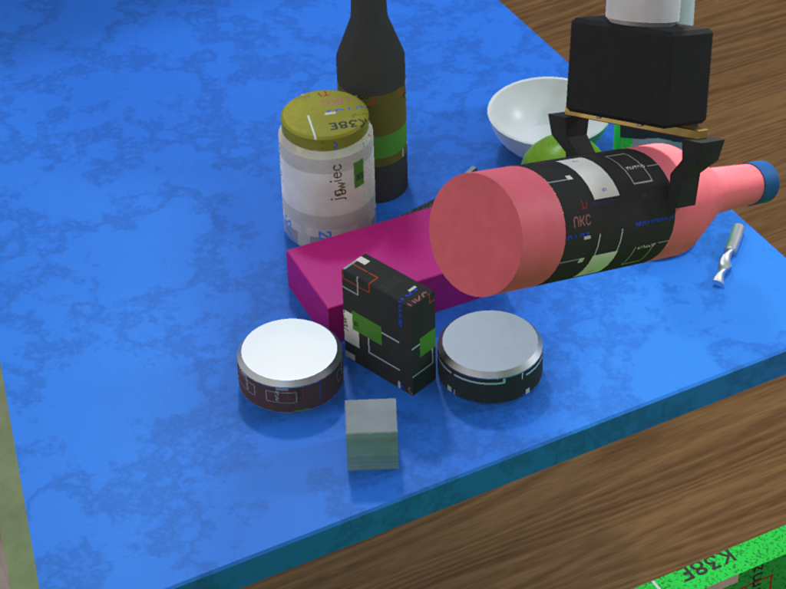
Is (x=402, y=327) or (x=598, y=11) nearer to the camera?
(x=402, y=327)

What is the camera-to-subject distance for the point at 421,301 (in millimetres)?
1766

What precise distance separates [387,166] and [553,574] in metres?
0.903

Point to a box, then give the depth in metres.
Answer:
(389, 324), 1.790 metres

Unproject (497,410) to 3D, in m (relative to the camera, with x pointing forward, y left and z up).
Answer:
(1.801, -0.084, -0.093)

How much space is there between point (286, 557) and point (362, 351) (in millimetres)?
212

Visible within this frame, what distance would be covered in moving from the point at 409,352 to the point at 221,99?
18.57 inches

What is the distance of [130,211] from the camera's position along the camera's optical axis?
79.60 inches

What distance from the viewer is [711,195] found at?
4.851 feet

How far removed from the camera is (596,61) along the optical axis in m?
1.444

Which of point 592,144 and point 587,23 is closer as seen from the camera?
point 587,23

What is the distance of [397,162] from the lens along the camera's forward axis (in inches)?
78.96

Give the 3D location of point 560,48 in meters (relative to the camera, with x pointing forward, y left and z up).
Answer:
(3.680, -0.273, 0.401)

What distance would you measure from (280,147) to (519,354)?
29.0 centimetres

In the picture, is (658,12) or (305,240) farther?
(305,240)

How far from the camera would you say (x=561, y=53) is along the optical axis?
12.038ft

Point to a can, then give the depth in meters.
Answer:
(490, 357), 1.798 meters

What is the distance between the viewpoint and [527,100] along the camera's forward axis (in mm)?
2106

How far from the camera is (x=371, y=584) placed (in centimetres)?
274.9
